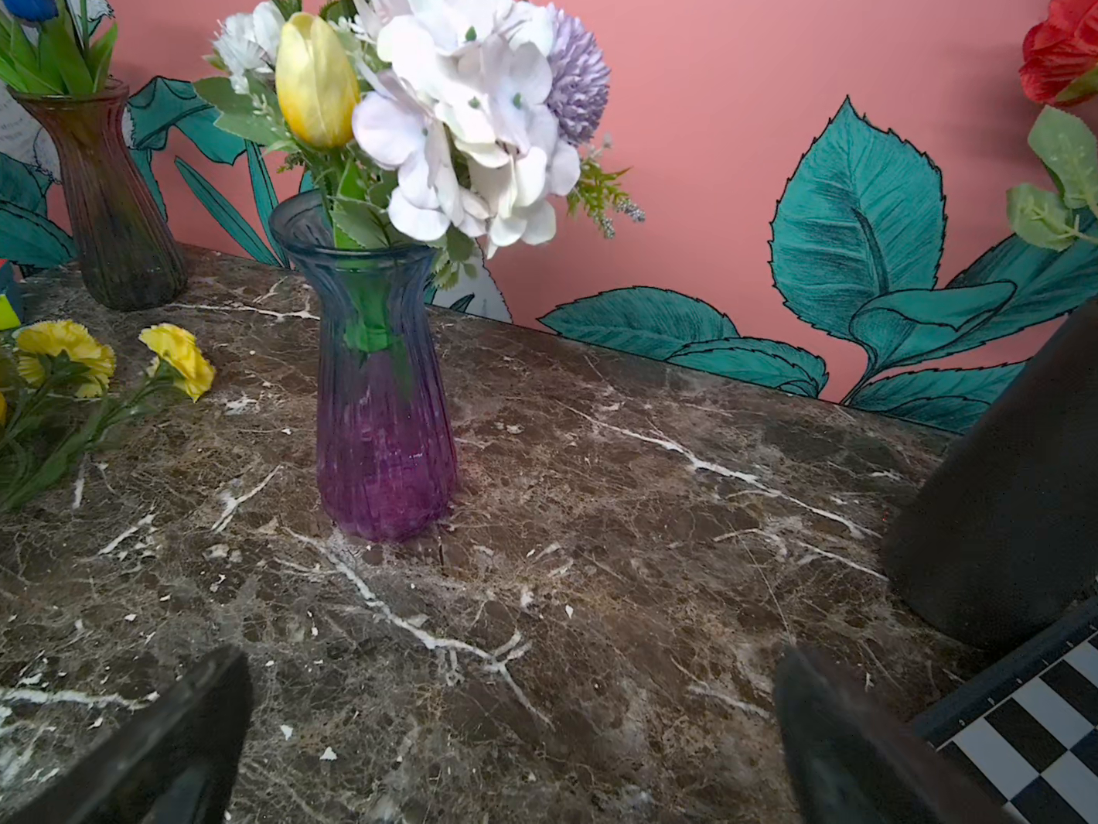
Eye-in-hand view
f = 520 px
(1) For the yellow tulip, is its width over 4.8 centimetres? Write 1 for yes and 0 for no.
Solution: 0
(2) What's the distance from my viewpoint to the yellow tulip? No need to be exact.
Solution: 20 centimetres.
